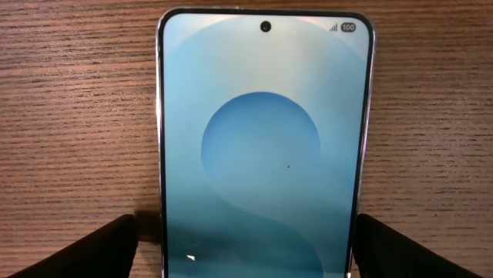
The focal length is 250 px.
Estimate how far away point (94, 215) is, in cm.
10.0
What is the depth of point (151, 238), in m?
0.101
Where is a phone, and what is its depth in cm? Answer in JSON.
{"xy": [264, 70], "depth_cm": 8.2}
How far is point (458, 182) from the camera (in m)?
0.097
